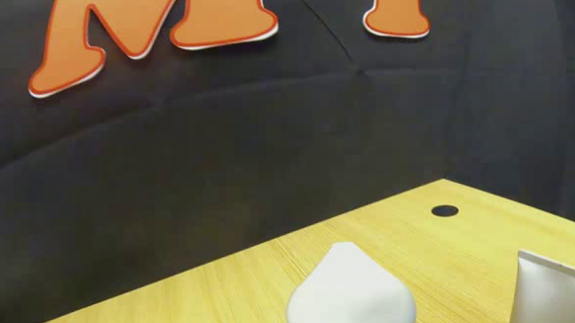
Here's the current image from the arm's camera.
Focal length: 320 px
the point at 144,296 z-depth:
48 centimeters
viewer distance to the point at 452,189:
66 centimeters
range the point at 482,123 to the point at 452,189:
24 centimeters
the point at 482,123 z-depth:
72 centimeters
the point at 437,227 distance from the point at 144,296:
54 centimeters
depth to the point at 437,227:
49 centimeters
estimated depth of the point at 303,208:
61 centimeters
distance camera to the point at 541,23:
48 centimeters
